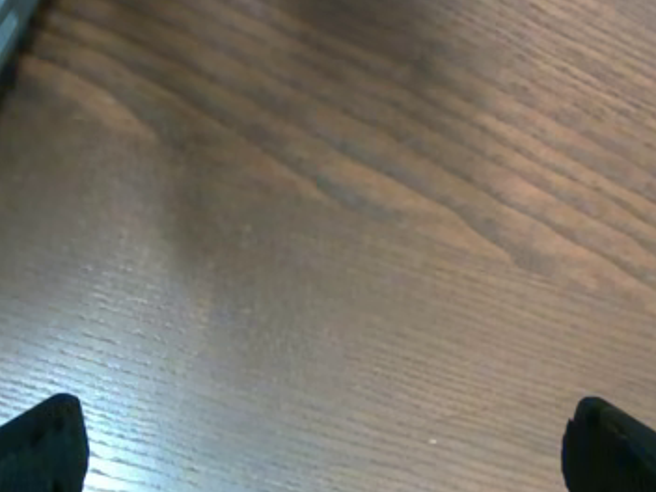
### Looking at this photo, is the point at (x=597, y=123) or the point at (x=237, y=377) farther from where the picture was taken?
the point at (x=597, y=123)

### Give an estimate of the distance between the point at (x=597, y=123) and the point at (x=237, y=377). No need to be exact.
8 inches

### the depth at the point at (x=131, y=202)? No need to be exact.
9 inches

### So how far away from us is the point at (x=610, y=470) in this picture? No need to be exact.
3 inches

